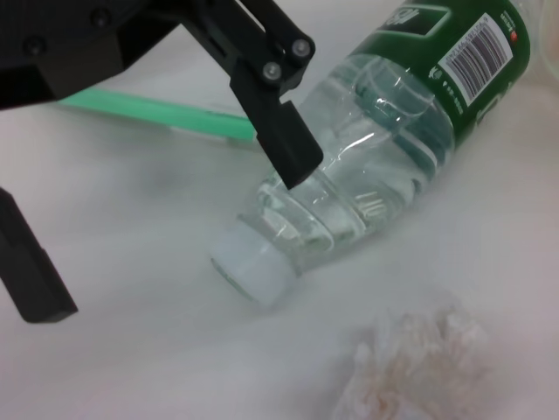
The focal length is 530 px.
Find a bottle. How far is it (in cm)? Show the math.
Pixel: (389, 117)
Edges: (315, 89), (428, 184)
Span in the image = sqrt((428 - 315)^2 + (184 - 89)^2) = 148 px
Actual span ≈ 5.8 cm
Distance = focal length * actual span / span in the image = 530 * 5.8 / 148 = 20.8 cm
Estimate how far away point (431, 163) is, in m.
0.203
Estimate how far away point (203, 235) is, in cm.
23.4
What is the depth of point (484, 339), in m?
0.218
